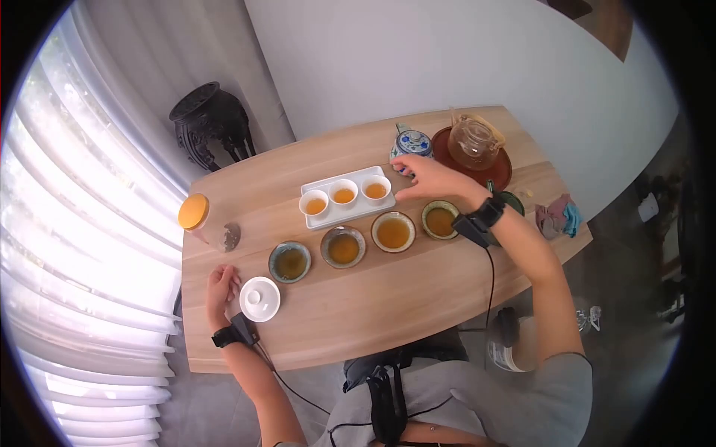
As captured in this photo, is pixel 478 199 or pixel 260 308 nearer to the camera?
pixel 478 199

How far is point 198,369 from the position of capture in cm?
39.2

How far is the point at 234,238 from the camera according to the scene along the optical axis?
513 mm

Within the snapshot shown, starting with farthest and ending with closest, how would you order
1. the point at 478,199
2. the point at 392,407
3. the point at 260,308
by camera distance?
the point at 260,308, the point at 478,199, the point at 392,407

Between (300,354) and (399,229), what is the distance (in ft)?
1.060

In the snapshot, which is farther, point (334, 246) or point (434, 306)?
point (334, 246)

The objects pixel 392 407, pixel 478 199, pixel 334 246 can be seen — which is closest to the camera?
pixel 392 407

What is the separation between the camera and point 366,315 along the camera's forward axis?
0.416m

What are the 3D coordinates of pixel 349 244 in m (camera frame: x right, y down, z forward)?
(0.005, 0.043, 0.466)

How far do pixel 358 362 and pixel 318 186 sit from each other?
45.2 cm

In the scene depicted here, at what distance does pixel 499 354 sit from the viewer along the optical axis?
76.5 centimetres

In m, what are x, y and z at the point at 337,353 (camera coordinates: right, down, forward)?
(-0.018, 0.251, 0.394)

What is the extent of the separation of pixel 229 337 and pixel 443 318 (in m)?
0.427

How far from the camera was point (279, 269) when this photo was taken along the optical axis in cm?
46.2

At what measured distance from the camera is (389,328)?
1.312 ft

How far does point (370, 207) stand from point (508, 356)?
0.904m

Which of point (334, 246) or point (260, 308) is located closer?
point (260, 308)

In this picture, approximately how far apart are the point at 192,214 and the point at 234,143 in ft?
2.273

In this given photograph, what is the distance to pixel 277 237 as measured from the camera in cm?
53.3

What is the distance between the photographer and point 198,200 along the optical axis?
0.398m

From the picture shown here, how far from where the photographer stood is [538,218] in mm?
437

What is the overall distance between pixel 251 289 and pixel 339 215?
0.246 m

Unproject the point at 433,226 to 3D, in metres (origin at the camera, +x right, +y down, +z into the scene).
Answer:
(0.175, 0.006, 0.446)
